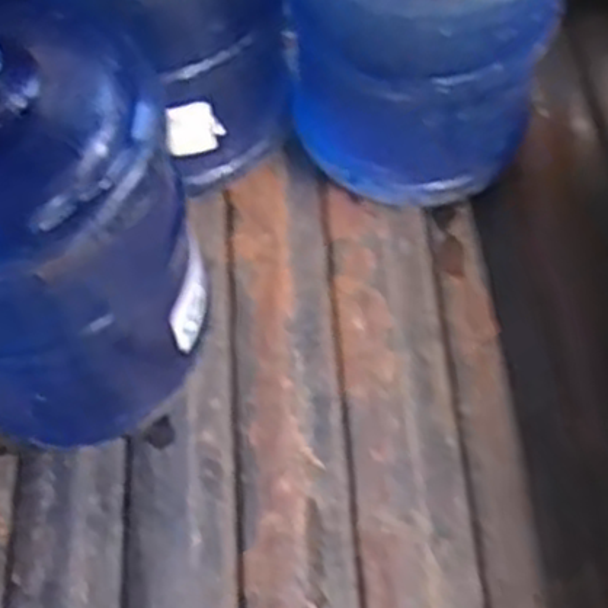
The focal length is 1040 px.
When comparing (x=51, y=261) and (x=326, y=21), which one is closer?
(x=51, y=261)

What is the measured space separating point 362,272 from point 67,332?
0.38m

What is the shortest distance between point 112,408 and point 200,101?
0.29 metres

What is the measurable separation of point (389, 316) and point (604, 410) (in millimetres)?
220

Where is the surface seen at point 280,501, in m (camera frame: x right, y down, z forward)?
(-0.022, 0.177, 0.974)

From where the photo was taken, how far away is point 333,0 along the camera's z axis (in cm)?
92.1

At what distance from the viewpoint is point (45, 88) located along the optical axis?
0.74 m

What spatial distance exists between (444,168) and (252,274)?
0.22 meters

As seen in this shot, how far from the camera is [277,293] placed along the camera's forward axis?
3.462 ft

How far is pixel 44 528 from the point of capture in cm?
96.8

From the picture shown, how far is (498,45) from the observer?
0.88 m

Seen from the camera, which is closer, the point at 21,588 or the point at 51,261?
the point at 51,261

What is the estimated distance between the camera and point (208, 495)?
0.98 metres

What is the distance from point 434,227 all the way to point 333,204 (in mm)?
109

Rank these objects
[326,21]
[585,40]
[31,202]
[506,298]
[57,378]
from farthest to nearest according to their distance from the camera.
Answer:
1. [585,40]
2. [506,298]
3. [326,21]
4. [57,378]
5. [31,202]

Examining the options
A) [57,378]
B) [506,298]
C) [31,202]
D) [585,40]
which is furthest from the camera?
[585,40]

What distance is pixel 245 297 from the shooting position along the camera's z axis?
3.465 feet

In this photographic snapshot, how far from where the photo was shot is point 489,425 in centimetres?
100.1

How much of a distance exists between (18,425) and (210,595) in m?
0.23

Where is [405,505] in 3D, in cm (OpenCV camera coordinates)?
(9.1, 18.0, 96.9)

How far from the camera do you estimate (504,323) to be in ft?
3.42

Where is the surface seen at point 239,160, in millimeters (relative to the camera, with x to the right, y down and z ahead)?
(-67, -149, 1071)
